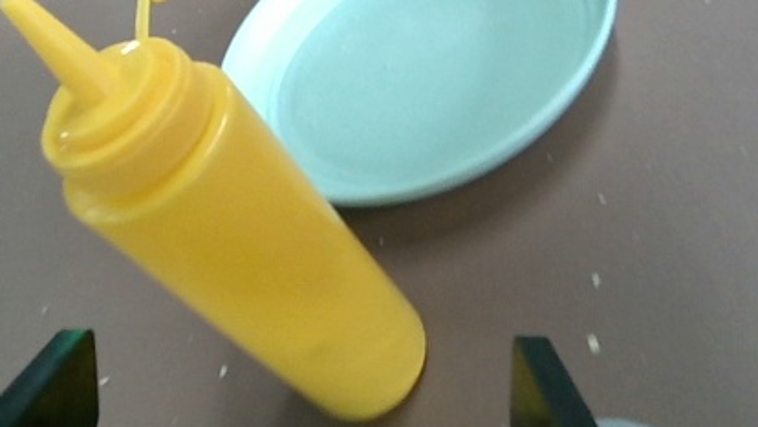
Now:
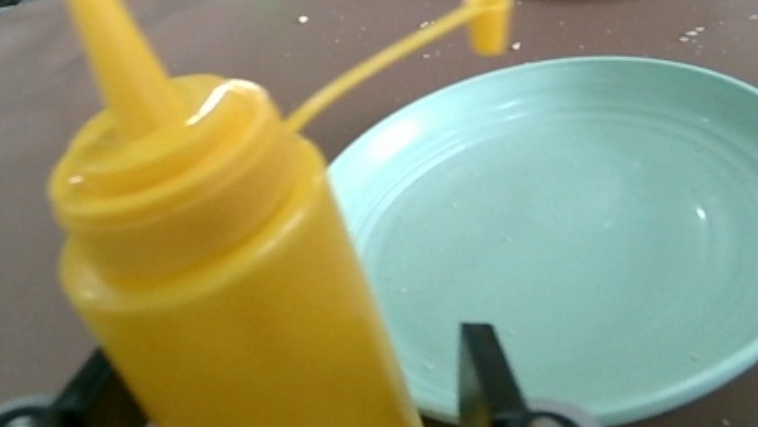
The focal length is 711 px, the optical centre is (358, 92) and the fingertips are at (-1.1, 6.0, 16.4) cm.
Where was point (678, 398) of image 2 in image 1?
[508, 150]
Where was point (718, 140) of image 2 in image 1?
out of view
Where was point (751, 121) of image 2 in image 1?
out of view
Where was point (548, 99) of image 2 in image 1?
out of view
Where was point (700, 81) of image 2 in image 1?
out of view
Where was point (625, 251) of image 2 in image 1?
[474, 54]
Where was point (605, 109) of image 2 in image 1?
out of view
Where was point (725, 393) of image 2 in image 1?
[544, 139]
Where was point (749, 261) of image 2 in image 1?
[559, 41]
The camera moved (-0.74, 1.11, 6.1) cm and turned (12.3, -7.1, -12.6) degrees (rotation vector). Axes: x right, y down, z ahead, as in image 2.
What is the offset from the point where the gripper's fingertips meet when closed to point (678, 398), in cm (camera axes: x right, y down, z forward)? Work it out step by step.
Same point in image 1: (508, 150)
Lens distortion: small
Without the rotation = (508, 150) rotated by (-12.3, 7.1, 12.6) degrees = (577, 358)
Parallax in x = 577 - 678 = -101 px
Pixels from centre = 577 - 358 = 219 px
Depth = (focal length · move right - pixels from centre · move ahead) / parallax = (711 · (-0.74) - 219 · 6.1) / (-101) = (-526.14 - 1335.9) / (-101) = -1862.04 / (-101) = 18.4 cm
Right of the camera = (x - centre x) · depth / focal length = (678 - 358) · 18.4 / 711 = 8.3 cm
Down from the camera = (y - centre y) · depth / focal length = (398 - 92) · 18.4 / 711 = 7.9 cm
Offset = (right, down, depth) - fingertips = (8.3, 7.9, 18.4) - (-1.1, 6.0, 16.4) = (9.4, 1.9, 2.0) cm
Would the fingertips close on that exact spot? no
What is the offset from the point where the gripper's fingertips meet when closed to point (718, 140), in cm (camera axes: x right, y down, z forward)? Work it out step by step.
Same point in image 1: out of view, so can't triangulate
Depth ≈ 28.3 cm
Right of the camera ≈ 14.5 cm
Down from the camera ≈ 1.9 cm
Offset = (right, down, depth) - fingertips = (14.5, 1.9, 28.3) - (-1.1, 6.0, 16.4) = (15.6, -4.1, 11.9) cm
Would the fingertips close on that exact spot? no
